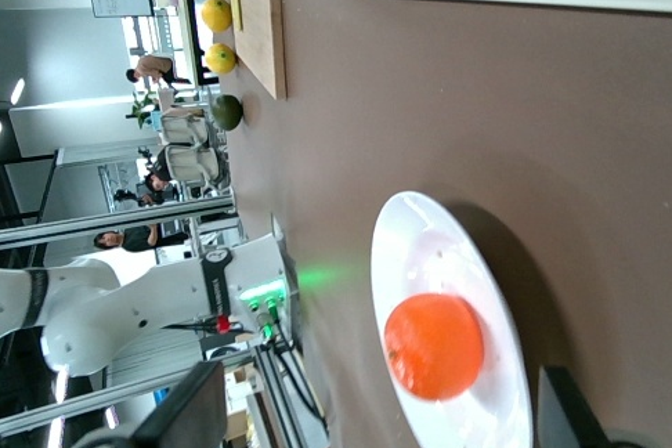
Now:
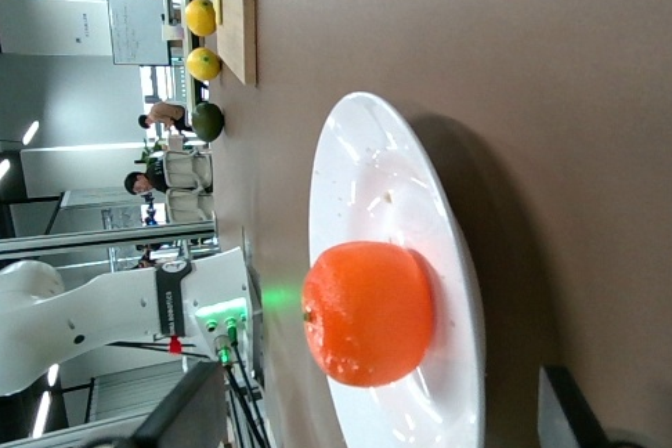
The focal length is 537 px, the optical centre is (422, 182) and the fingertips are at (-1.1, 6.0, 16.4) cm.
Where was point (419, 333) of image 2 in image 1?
[473, 362]
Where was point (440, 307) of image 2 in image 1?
[487, 343]
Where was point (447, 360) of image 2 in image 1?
[495, 379]
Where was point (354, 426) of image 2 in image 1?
[421, 422]
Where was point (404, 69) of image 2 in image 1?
[446, 161]
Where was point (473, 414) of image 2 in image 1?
[522, 418]
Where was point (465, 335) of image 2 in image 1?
[510, 366]
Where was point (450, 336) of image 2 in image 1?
[497, 365]
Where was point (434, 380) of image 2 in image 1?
[485, 392]
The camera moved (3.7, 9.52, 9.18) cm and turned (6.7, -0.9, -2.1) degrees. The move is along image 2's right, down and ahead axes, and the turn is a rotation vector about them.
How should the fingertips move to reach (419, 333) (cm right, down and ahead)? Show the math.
In image 1: (473, 362)
Lens distortion: small
With the camera's turn undone = (473, 362) rotated by (-6.7, 0.9, 2.1) degrees = (476, 437)
Shift in y = 437 − 333 = 104 px
Pixels from centre = 437 − 182 = 255 px
Depth = (focal length × move down − pixels from centre × move ahead) ÷ shift = (537 × 9.52 − 255 × 9.18) ÷ 104 = (5112.24 − 2340.9) ÷ 104 = 2771.34 ÷ 104 = 26.6 cm
Right of the camera = (x − centre x) × depth ÷ focal length = (419 − 422) × 26.6 ÷ 537 = -0.1 cm
Down from the camera = (y − centre y) × depth ÷ focal length = (333 − 182) × 26.6 ÷ 537 = 7.5 cm
From the fingertips = (right, down, depth) − fingertips = (-0.1, 7.5, 26.6) − (-1.1, 6.0, 16.4) = (1.0, 1.5, 10.2) cm
Between the fingers? no
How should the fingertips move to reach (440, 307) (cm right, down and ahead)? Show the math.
In image 1: (487, 343)
Lens distortion: small
With the camera's turn undone = (487, 343) rotated by (-6.7, 0.9, 2.1) degrees = (491, 417)
Shift in y = 417 − 307 = 110 px
Pixels from centre = 417 − 182 = 235 px
Depth = (focal length × move down − pixels from centre × move ahead) ÷ shift = (537 × 9.52 − 235 × 9.18) ÷ 110 = (5112.24 − 2157.3) ÷ 110 = 2954.94 ÷ 110 = 26.9 cm
Right of the camera = (x − centre x) × depth ÷ focal length = (440 − 422) × 26.9 ÷ 537 = 0.9 cm
Down from the camera = (y − centre y) × depth ÷ focal length = (307 − 182) × 26.9 ÷ 537 = 6.3 cm
From the fingertips = (right, down, depth) − fingertips = (0.9, 6.3, 26.9) − (-1.1, 6.0, 16.4) = (2.0, 0.3, 10.5) cm
Between the fingers? no
